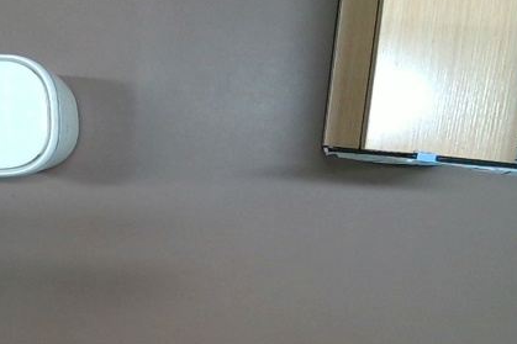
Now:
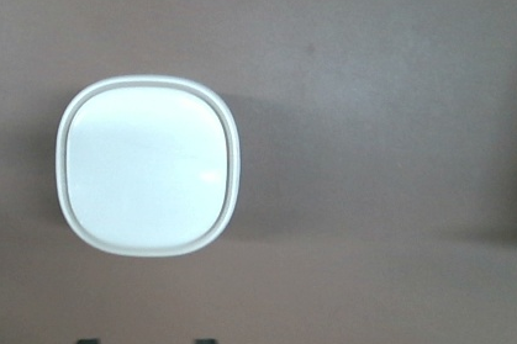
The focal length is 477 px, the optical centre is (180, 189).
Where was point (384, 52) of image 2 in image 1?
[191, 41]
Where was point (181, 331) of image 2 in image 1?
[62, 260]
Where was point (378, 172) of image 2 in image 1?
[196, 128]
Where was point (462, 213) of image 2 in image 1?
[263, 157]
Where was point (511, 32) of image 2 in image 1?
[280, 22]
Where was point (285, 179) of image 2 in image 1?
[129, 137]
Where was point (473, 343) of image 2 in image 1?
[286, 260]
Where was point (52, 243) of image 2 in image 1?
out of view
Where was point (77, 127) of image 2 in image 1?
out of view
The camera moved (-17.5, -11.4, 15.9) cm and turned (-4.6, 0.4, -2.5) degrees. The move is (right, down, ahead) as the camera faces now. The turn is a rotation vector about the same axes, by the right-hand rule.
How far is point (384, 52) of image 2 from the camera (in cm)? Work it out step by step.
Same point in image 1: (191, 41)
Lens distortion: small
With the camera's turn undone = (191, 41) rotated by (4.6, -0.4, 2.5) degrees = (195, -2)
Disparity in x = 195 - 384 = -189 px
Pixels from centre = 195 - 180 = 15 px
Depth = (focal length · move right - pixels from centre · move ahead) / disparity = (477 · (-17.5) - 15 · 15.9) / (-189) = (-8347.5 - 238.5) / (-189) = -8586 / (-189) = 45.4 cm
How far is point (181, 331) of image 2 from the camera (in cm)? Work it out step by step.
Same point in image 1: (62, 260)
Lens distortion: small
With the camera's turn undone = (62, 260) rotated by (4.6, -0.4, 2.5) degrees = (57, 216)
Disparity in x = 57 - 181 = -124 px
Pixels from centre = 57 - 180 = -123 px
Depth = (focal length · move right - pixels from centre · move ahead) / disparity = (477 · (-17.5) - (-123) · 15.9) / (-124) = (-8347.5 - (-1955.7)) / (-124) = -6391.8 / (-124) = 51.5 cm
